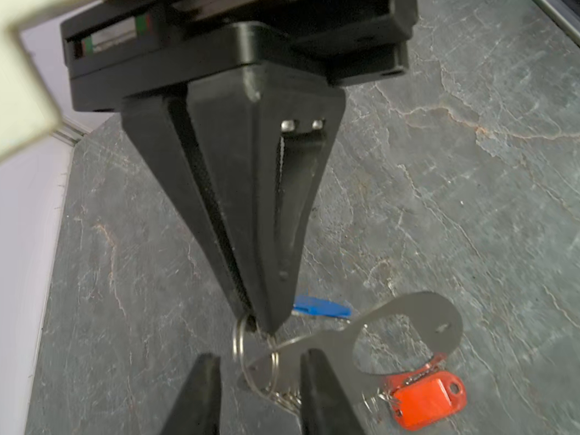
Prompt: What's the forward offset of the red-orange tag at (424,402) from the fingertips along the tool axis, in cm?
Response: 9.1 centimetres

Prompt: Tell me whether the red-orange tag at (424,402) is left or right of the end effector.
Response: right

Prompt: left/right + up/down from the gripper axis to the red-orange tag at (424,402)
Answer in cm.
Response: right: 11.6 centimetres and down: 15.5 centimetres

